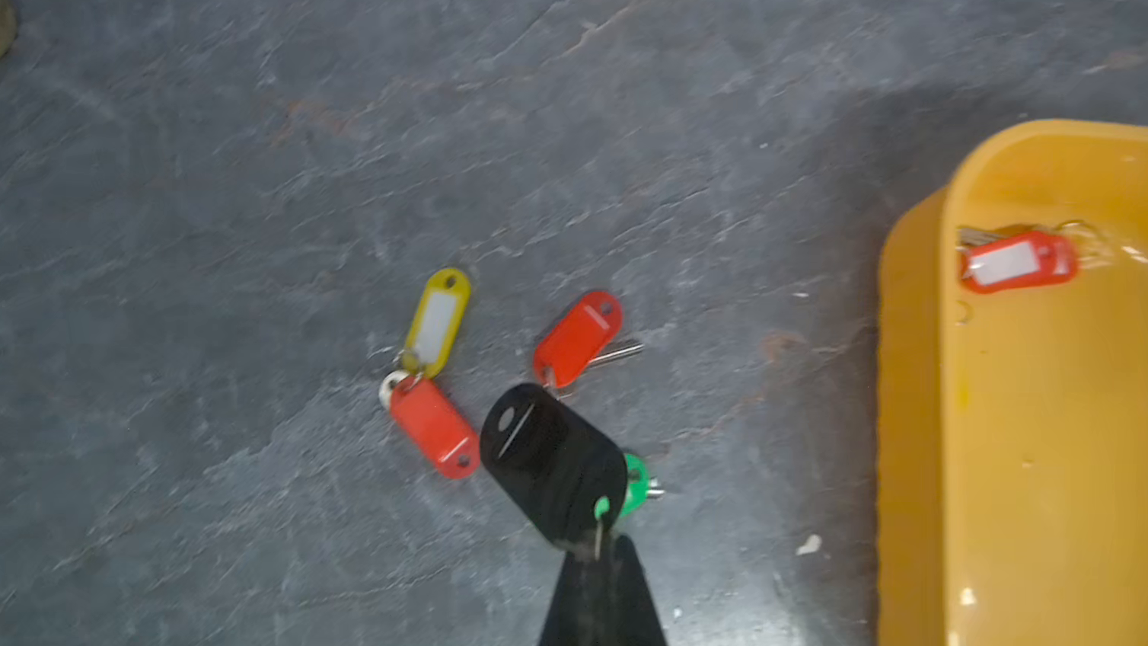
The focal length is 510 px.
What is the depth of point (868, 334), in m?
0.243
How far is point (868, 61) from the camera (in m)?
0.267
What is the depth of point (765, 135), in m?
0.259
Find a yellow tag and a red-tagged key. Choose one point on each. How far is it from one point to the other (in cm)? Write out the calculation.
Yellow tag: at (447, 288), depth ≈ 23.9 cm
Red-tagged key: at (416, 402), depth ≈ 22.3 cm
Offset in the image plane ≈ 4.7 cm
Depth offset = 23.9 - 22.3 = 1.6 cm
Distance = sqrt(offset in the image plane^2 + depth offset^2) = sqrt(4.7^2 + 1.6^2) = 5.0 cm
